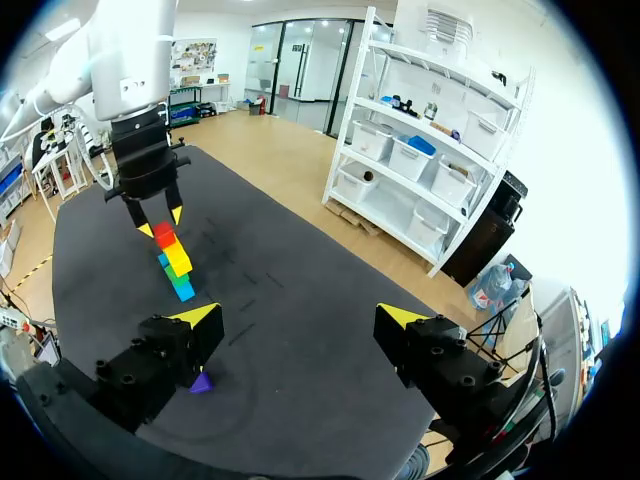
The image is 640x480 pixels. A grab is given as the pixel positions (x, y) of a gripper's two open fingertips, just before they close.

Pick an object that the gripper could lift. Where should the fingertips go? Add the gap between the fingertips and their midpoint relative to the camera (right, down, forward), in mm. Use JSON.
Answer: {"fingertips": [[164, 257], [172, 221]], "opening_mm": 85, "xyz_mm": [-230, 7, 300]}

